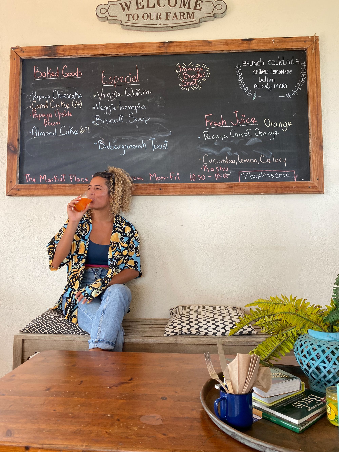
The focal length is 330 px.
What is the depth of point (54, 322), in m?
1.902
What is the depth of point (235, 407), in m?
0.768
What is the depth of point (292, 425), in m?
0.795
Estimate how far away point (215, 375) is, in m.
0.869
